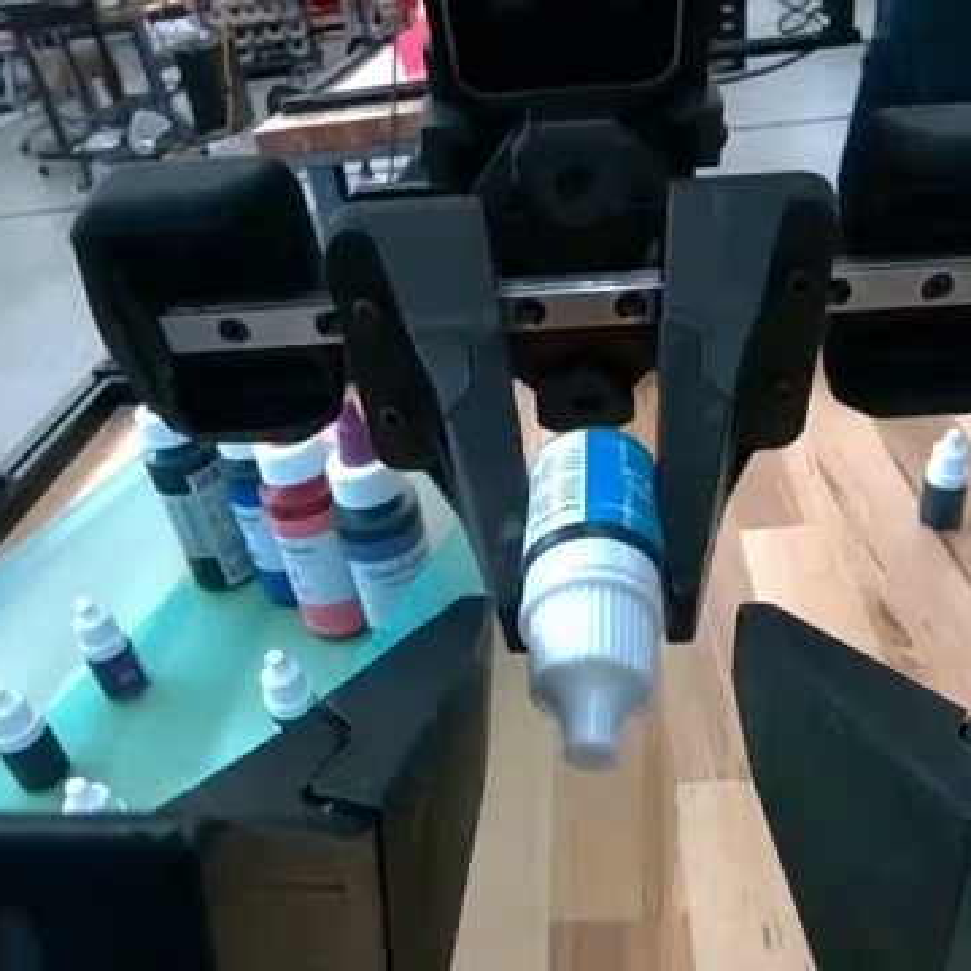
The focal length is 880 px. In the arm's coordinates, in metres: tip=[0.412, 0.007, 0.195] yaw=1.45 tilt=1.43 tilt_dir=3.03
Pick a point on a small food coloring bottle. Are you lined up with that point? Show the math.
Small food coloring bottle: at (25, 743)
Where the gripper would land if it went straight down: (631, 646)
Gap right in the picture ≈ -0.227 m
Gap up in the picture ≈ 0.155 m (measured in the arm's xy plane; from this camera angle, the point appears below the landing spot)
Picture right, in the arm's axes = (cos(yaw), sin(yaw)) = (cos(1.45), sin(1.45)) = (0.121, 0.993)
Picture up, in the arm's axes = (-sin(yaw), cos(yaw)) = (-0.993, 0.121)
Move = gap right * picture right + gap up * picture up = -0.227 * (0.121, 0.993) + 0.155 * (-0.993, 0.121) = (-0.181, -0.207) m
New position = tip + move = (0.412, 0.007) + (-0.181, -0.207) = (0.231, -0.200) m
Distance to move = sqrt((-0.181)^2 + (-0.207)^2) = 0.275 m
Lined up (within 0.02 m)? 0.275 >= 0.02, so no
